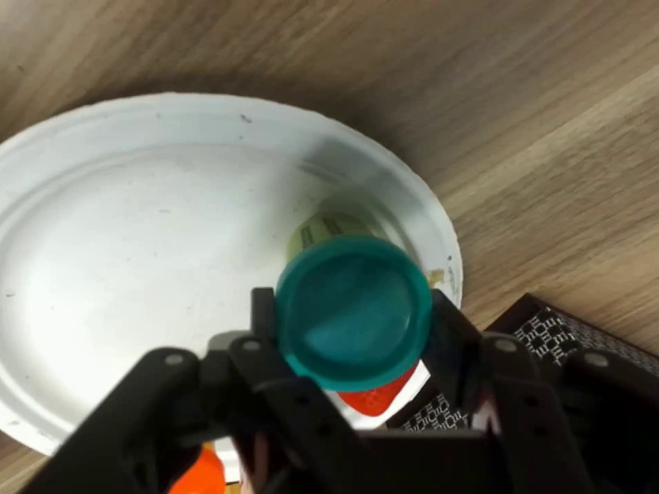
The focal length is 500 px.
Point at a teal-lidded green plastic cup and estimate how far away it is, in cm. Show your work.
Position in the image: (353, 292)
Edge pixels: (276, 286), (429, 327)
Apparent size = √((429 − 276)² + (327 − 286)²) = 158 px
Physical size ≈ 4.8 cm
Depth = focal length × physical size ÷ apparent size = 500 × 4.8 ÷ 158 = 15.2 cm
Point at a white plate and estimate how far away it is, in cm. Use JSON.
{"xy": [106, 235], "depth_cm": 18.7}
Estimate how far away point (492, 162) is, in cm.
19.0
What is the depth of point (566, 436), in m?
0.087
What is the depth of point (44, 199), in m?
0.171
